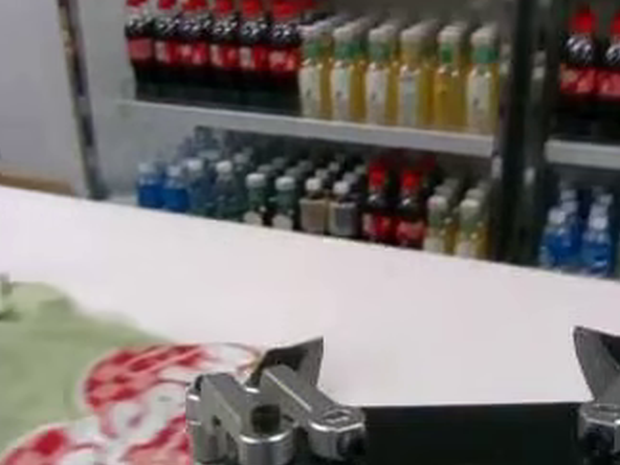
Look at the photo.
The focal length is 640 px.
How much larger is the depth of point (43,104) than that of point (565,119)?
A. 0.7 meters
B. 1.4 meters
B.
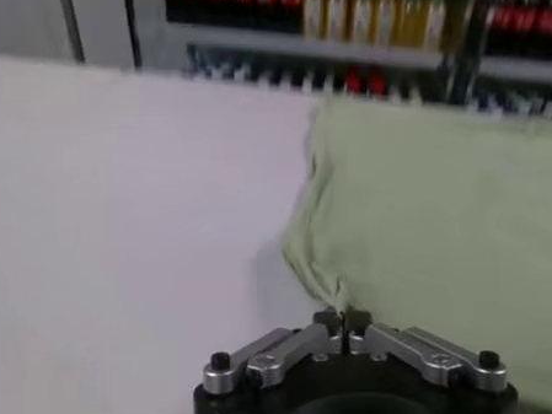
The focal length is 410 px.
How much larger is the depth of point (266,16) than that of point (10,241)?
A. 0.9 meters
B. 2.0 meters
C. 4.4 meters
A.
